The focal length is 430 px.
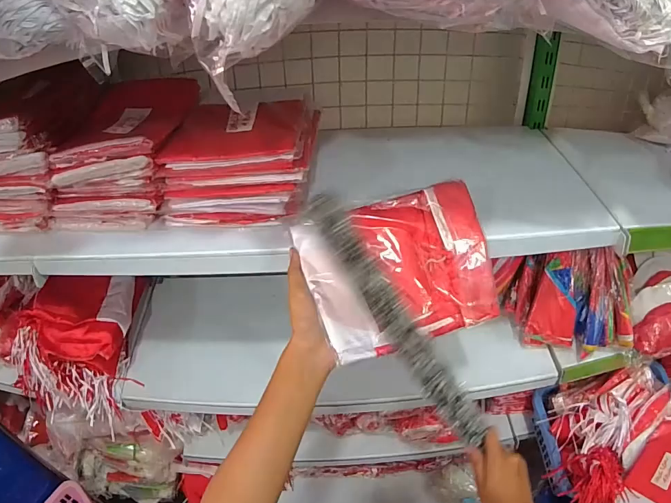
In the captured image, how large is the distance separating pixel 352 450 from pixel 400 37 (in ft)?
3.22

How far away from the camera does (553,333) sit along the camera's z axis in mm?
732

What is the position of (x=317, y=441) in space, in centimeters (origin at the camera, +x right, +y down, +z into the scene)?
(-6.4, 50.3, 104.8)

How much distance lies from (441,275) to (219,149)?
324 mm

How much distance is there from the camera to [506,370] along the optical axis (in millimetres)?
740

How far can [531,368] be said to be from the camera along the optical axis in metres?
0.74

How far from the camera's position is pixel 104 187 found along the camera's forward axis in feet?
1.72

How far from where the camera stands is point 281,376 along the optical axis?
421 mm

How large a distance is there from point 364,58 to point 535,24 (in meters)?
0.49

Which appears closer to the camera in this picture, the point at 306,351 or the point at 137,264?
the point at 306,351

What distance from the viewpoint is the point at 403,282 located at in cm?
49.7

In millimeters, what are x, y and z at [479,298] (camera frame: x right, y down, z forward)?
(176, 60, 498)

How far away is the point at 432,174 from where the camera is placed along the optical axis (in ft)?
2.04

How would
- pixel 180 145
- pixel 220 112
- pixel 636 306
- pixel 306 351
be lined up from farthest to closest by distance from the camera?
pixel 636 306, pixel 220 112, pixel 180 145, pixel 306 351

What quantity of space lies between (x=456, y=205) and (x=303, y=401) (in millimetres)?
295

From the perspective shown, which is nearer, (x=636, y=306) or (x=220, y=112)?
(x=220, y=112)

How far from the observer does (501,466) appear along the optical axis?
0.43 m

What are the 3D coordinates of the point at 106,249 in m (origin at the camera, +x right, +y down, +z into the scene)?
(-0.343, 0.004, 0.565)

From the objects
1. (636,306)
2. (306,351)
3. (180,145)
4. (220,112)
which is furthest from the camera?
(636,306)

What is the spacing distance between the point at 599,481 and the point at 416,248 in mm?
600

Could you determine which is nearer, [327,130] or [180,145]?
[180,145]

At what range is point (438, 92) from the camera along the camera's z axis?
0.75m

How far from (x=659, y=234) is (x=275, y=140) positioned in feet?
1.92
